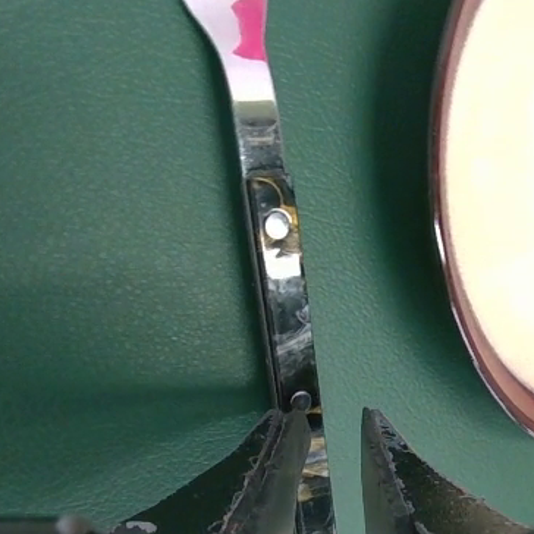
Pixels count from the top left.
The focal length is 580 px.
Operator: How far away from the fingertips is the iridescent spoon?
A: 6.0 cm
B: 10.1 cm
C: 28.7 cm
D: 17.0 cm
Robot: B
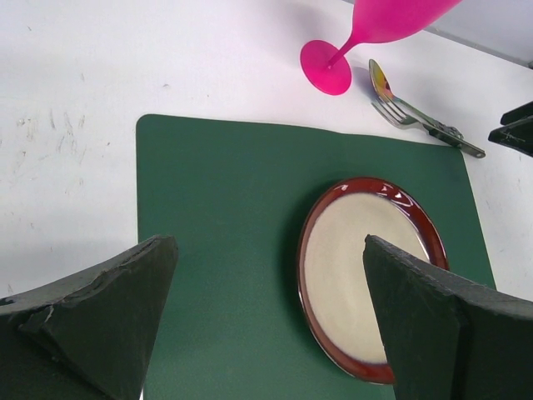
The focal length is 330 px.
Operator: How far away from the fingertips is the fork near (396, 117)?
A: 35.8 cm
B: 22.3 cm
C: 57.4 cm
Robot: A
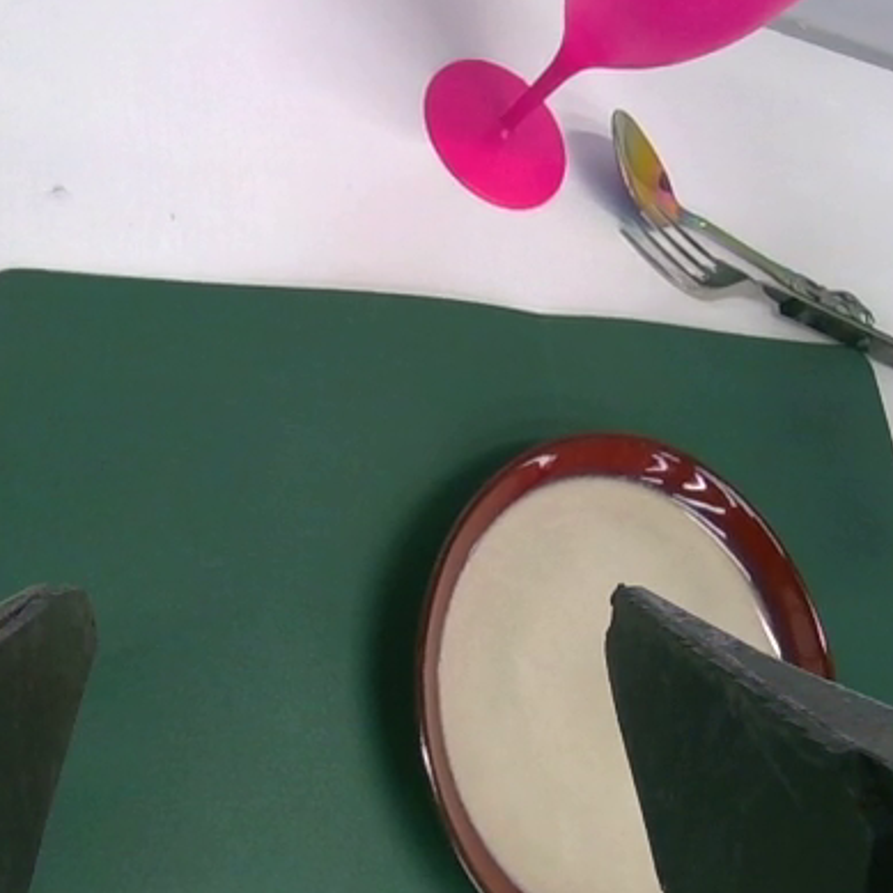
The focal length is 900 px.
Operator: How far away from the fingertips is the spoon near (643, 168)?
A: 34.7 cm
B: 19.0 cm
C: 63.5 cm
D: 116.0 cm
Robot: A
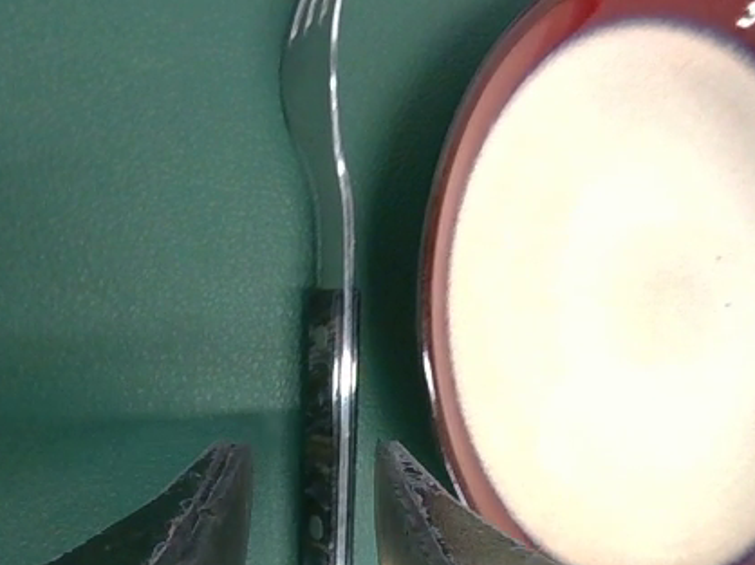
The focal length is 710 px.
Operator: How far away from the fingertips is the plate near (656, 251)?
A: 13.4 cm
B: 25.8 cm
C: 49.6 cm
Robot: A
